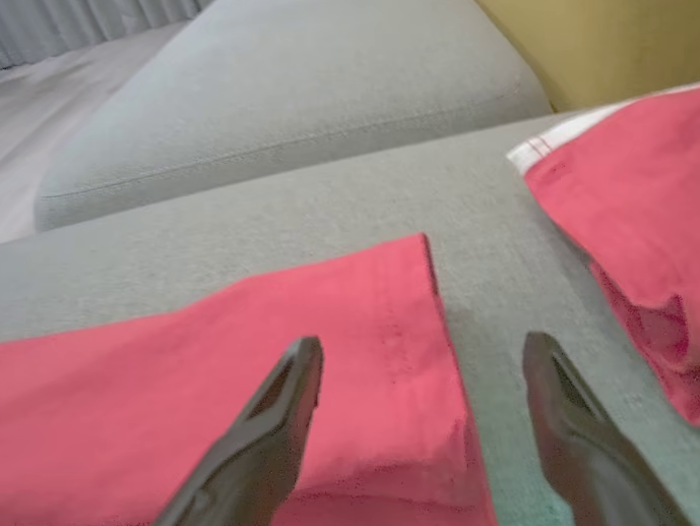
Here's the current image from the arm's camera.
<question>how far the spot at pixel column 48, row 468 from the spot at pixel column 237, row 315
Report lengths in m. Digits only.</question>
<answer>0.068</answer>
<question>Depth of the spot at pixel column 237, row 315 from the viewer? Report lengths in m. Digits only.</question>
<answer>0.174</answer>
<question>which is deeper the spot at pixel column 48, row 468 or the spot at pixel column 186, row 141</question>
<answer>spot at pixel column 186, row 141</answer>
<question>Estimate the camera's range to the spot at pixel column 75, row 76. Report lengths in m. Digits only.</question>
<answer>2.743</answer>
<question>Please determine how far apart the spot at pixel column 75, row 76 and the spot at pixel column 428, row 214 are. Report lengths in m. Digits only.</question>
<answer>2.999</answer>
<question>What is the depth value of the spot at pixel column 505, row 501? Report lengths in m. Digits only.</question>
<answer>0.123</answer>
